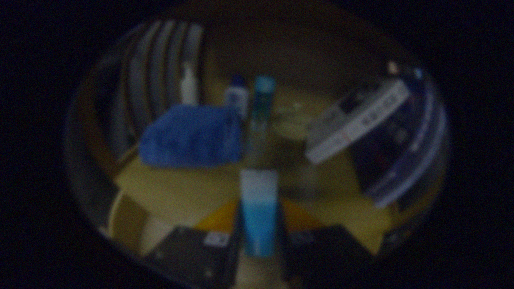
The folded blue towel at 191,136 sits 15.9 cm from the camera.
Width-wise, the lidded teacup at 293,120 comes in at 6.7 cm.
